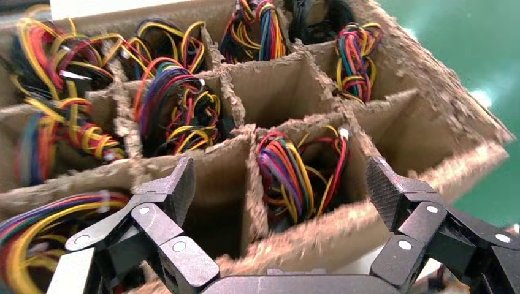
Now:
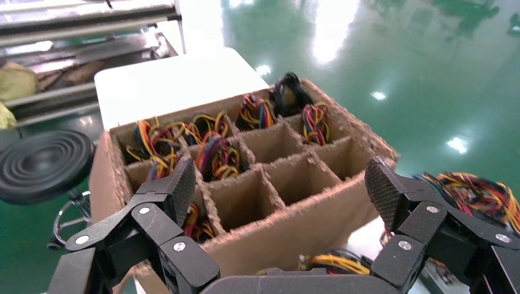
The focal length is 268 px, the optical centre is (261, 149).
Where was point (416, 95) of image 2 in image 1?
[459, 37]
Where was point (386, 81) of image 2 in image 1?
[426, 16]
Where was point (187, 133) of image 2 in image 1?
[125, 55]
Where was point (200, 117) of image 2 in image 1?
[153, 27]
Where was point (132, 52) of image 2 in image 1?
out of view
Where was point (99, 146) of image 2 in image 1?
out of view
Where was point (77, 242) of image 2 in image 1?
on the gripper
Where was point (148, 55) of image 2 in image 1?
out of view
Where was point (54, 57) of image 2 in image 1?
out of view
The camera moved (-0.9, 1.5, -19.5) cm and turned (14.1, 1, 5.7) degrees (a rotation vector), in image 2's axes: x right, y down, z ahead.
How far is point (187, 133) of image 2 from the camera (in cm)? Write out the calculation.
Same point in image 1: (125, 55)
Lens distortion: small
With the camera's turn undone = (125, 55) rotated by (-14.1, -1, -5.7) degrees = (120, 137)
Shift in x = 120 - 187 = -67 px
Pixels from centre = 120 - 261 = -141 px
Depth = (focal length * move right - pixels from centre * move ahead) / shift = (268 * (-0.9) - (-141) * (-19.5)) / (-67) = (-241.2 - 2749.5) / (-67) = -2990.7 / (-67) = 44.6 cm
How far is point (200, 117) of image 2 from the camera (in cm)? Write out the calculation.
Same point in image 1: (153, 27)
Lens distortion: small
With the camera's turn undone = (153, 27) rotated by (-14.1, -1, -5.7) degrees = (148, 110)
Shift in x = 148 - 200 = -52 px
Pixels from centre = 148 - 261 = -113 px
Depth = (focal length * move right - pixels from centre * move ahead) / shift = (268 * (-0.9) - (-113) * (-19.5)) / (-52) = (-241.2 - 2203.5) / (-52) = -2444.7 / (-52) = 47.0 cm
